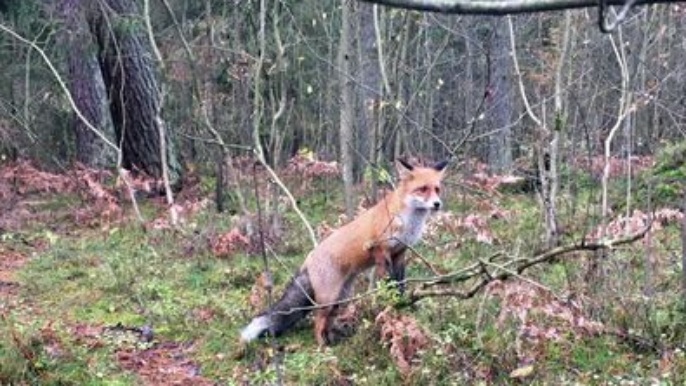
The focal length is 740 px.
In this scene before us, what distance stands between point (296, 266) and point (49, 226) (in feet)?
16.4

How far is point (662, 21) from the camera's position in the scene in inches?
374

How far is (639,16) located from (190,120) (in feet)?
24.1

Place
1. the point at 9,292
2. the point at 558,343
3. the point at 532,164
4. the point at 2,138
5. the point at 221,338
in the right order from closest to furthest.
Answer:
the point at 558,343 → the point at 221,338 → the point at 9,292 → the point at 532,164 → the point at 2,138

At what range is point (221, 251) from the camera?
903 centimetres

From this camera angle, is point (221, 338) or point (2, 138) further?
point (2, 138)

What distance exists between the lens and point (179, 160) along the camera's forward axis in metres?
14.9

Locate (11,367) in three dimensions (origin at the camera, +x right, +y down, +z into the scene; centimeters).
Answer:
(-223, 117, 492)

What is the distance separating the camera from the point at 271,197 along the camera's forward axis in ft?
33.1

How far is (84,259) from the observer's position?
353 inches

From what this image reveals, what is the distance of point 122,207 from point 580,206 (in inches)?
275

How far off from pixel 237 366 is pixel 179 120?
10.6 metres

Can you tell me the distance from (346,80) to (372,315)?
3.30 m

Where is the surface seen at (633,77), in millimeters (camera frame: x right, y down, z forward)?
(3559, -1411, 9213)

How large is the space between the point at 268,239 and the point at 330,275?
2.60 m

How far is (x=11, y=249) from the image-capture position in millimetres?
10013

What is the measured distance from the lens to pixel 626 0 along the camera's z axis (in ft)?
5.04

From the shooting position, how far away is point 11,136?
14.4 m

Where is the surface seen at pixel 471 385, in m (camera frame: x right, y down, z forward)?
(0.83, 1.24, 4.75)

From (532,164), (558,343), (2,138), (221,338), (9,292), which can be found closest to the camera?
(558,343)

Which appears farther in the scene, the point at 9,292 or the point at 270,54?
the point at 270,54

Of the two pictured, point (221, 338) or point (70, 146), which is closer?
point (221, 338)

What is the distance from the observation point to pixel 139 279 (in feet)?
26.4
